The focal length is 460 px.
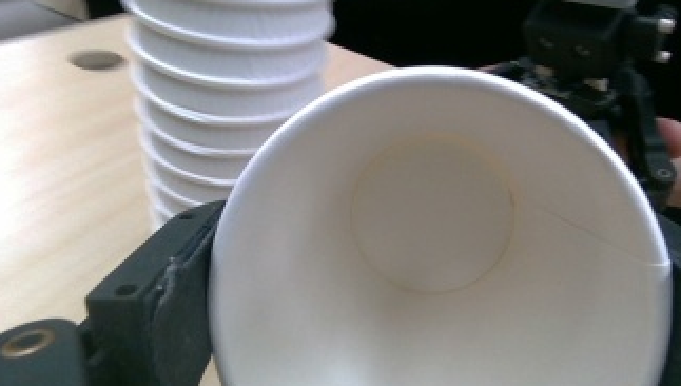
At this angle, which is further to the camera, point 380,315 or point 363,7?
point 363,7

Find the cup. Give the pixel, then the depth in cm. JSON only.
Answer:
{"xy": [437, 260], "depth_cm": 11.0}

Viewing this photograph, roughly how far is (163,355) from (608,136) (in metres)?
0.215

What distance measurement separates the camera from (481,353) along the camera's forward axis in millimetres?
95

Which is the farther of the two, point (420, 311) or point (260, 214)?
point (420, 311)

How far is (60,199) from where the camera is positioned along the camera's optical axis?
1.056 ft

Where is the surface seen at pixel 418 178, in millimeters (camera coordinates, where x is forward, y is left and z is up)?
(100, -17, 3)

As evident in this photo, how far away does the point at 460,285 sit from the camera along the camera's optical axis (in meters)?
0.111

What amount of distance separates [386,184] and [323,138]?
26mm

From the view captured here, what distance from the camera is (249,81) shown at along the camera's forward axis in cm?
16.9

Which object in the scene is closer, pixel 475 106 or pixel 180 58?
pixel 475 106

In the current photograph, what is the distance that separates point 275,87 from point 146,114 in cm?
5.7

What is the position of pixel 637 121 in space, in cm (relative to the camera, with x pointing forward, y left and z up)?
(20.6, -13.9, 3.4)

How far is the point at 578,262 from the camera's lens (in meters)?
0.084

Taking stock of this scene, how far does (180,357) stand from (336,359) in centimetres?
3.4

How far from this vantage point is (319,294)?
0.098 meters

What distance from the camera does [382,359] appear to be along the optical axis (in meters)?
0.097

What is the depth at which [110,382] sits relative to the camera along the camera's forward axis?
0.217ft
